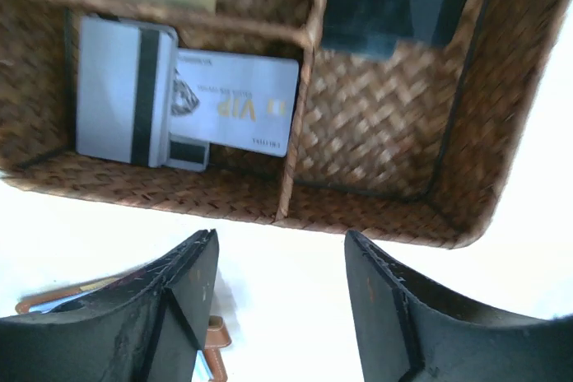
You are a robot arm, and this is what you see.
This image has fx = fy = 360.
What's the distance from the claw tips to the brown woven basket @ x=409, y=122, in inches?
6.0

